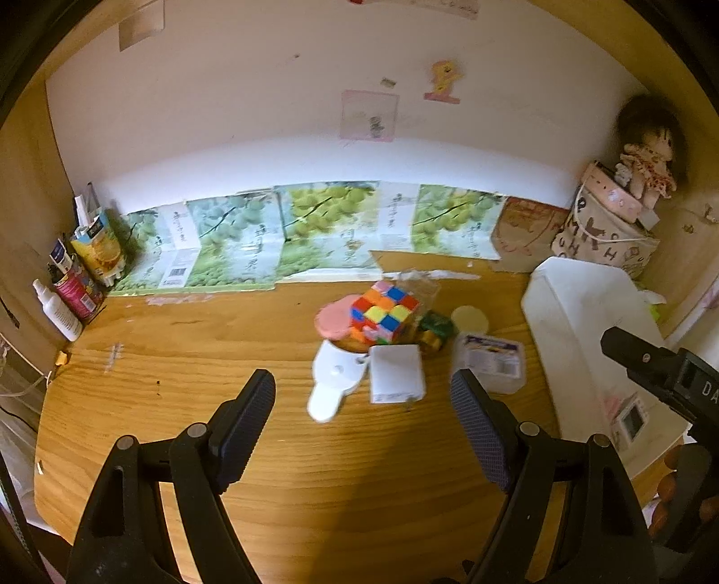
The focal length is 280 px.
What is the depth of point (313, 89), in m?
0.26
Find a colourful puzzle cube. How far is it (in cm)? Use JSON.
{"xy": [383, 311], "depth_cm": 29.0}
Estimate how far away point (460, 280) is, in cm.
40.0
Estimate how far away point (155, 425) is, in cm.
23.3
